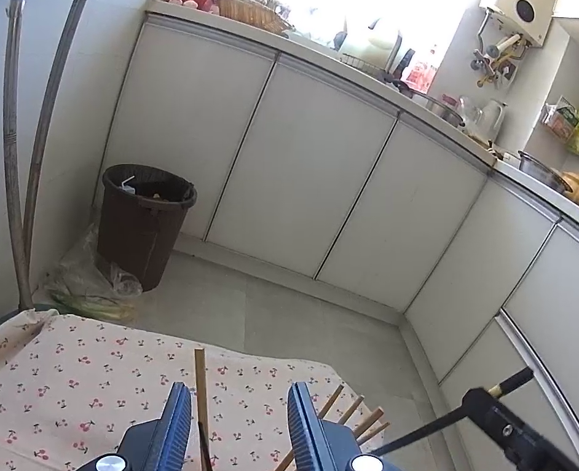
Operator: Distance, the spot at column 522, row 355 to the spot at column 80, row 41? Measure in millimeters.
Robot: 1273 millimeters
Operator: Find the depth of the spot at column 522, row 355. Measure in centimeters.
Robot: 83.1 centimeters
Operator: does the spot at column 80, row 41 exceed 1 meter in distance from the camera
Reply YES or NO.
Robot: NO
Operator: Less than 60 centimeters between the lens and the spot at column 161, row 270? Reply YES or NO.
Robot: NO
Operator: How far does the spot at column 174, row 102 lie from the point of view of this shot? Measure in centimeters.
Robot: 104.5 centimeters
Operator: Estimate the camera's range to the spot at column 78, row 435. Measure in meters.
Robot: 0.330 meters
